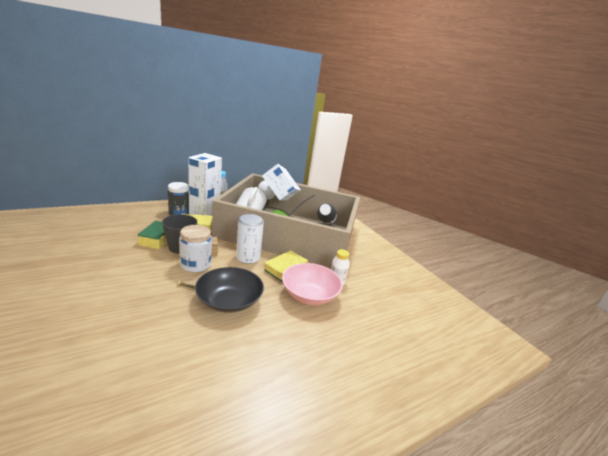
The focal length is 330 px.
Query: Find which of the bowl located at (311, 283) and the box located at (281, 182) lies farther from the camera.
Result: the box
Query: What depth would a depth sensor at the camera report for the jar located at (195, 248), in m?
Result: 0.796 m
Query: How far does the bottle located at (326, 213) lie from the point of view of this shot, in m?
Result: 0.937 m
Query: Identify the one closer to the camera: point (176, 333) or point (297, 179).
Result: point (176, 333)
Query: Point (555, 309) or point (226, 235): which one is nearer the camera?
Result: point (226, 235)
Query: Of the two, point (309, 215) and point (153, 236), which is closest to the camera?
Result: point (153, 236)
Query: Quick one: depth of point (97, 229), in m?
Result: 0.945 m
